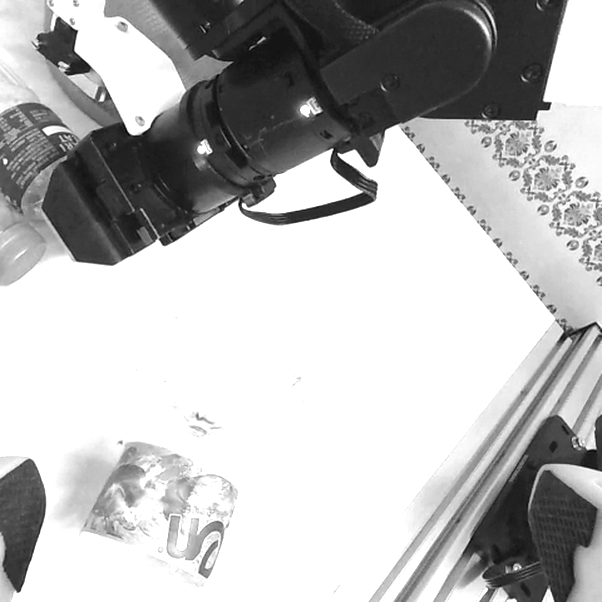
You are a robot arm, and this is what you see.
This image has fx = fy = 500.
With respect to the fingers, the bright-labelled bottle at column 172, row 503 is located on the left.
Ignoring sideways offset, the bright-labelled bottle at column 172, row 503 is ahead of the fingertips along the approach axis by 9.9cm.
